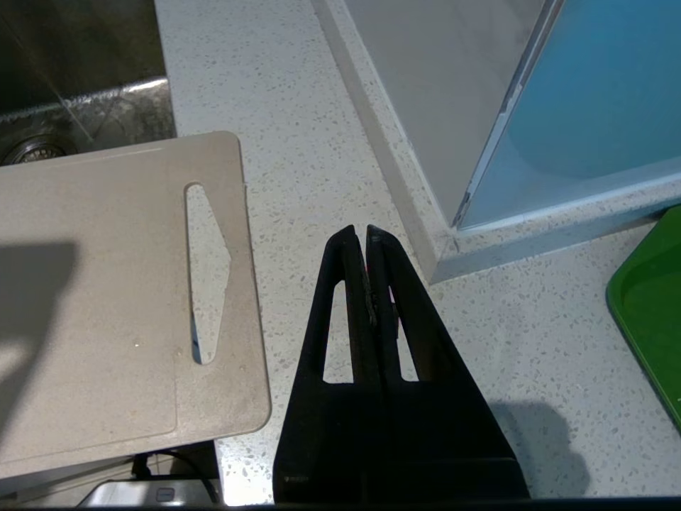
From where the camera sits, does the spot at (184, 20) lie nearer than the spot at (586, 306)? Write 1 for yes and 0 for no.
0
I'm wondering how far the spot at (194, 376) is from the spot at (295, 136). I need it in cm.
24.8
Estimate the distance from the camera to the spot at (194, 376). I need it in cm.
32.0
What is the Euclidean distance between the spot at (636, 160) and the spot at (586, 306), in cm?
11.9
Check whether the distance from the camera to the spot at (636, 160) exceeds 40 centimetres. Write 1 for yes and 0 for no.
0
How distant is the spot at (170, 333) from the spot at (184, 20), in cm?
38.8
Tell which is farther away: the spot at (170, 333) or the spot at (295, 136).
spot at (295, 136)
